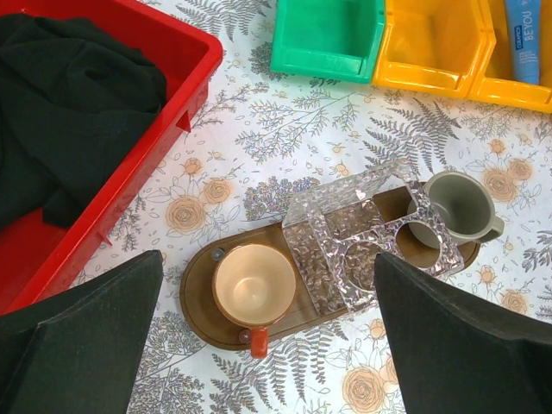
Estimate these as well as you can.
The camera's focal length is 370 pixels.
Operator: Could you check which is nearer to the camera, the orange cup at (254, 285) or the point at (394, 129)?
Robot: orange cup at (254, 285)
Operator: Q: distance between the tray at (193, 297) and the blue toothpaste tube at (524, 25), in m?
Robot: 0.53
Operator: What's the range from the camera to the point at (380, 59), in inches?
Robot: 17
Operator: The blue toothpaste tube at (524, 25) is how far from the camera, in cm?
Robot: 48
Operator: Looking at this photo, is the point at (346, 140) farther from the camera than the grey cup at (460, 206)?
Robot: yes
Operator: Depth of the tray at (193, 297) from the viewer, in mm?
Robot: 319
